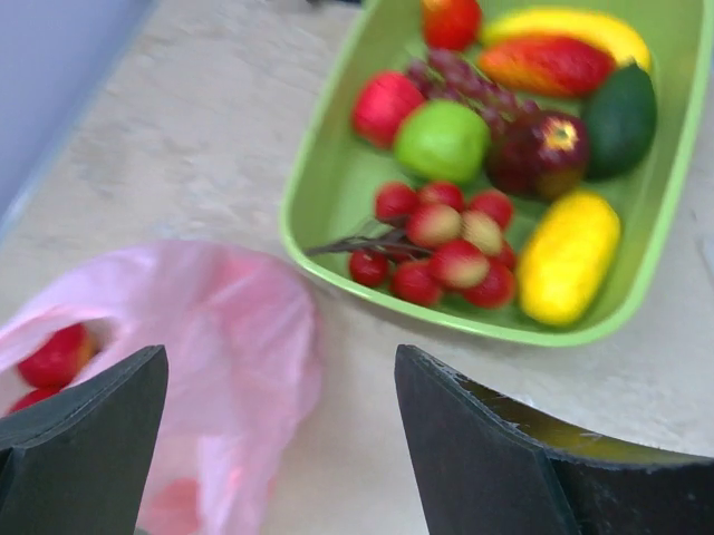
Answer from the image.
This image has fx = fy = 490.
Taking the green apple as the reference point, is the yellow oval fruit at pixel (568, 255) to the right or to the left in the picture?
right
In the picture, would the green apple be moved right or left to get to the dark avocado?
right
one word, left or right: which side of the green apple is the tray at pixel (328, 190) on in the picture?
left
In the camera image, is the yellow oval fruit at pixel (568, 255) up or down from the green apple?
down
The yellow oval fruit at pixel (568, 255) stays where it is. Does the dark avocado need to move up or down in the image to get there?
down
